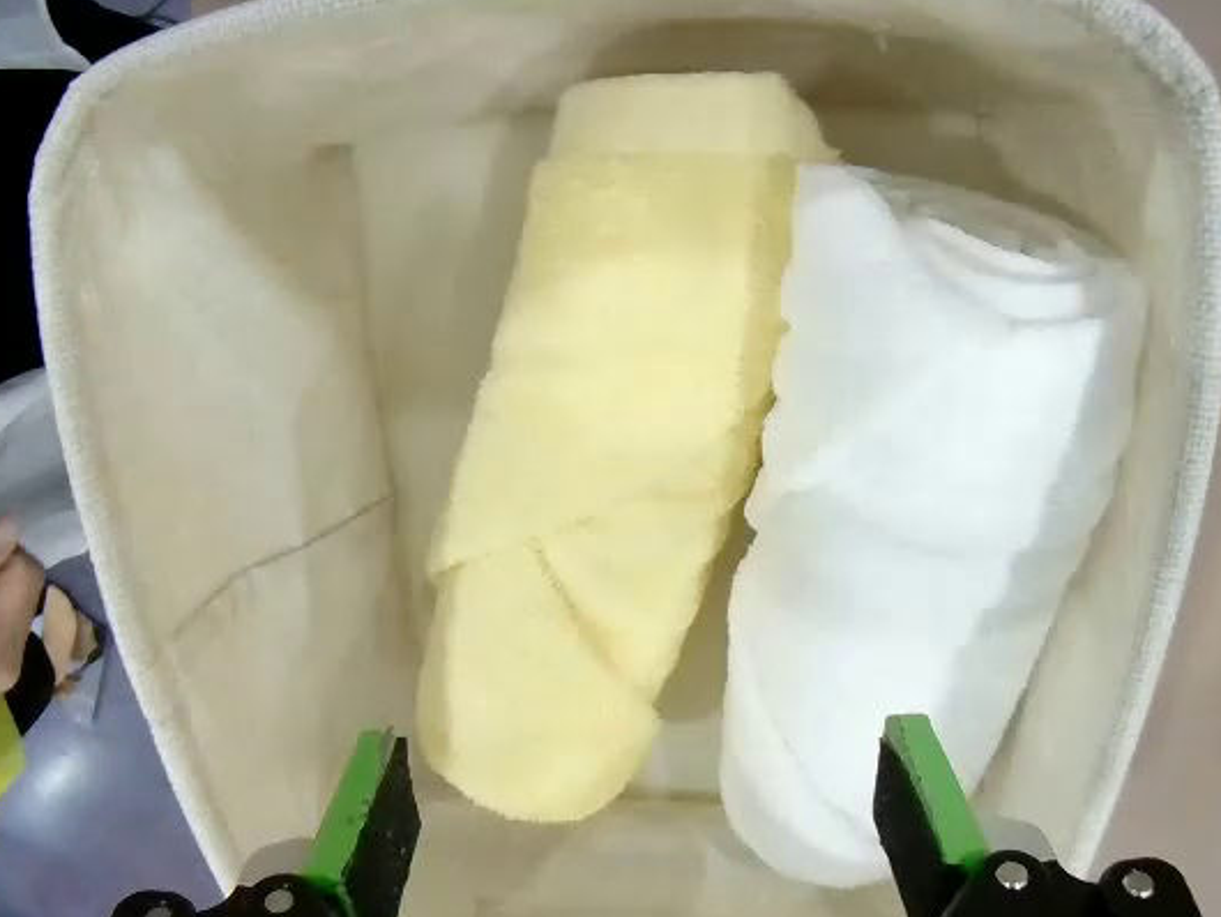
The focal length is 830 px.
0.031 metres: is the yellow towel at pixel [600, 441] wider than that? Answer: Yep.
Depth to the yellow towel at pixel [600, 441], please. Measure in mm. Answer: That's 197 millimetres.
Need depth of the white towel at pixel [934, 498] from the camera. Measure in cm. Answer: About 17.2 centimetres from the camera.
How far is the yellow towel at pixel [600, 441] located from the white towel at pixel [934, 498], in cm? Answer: They're about 7.8 centimetres apart.
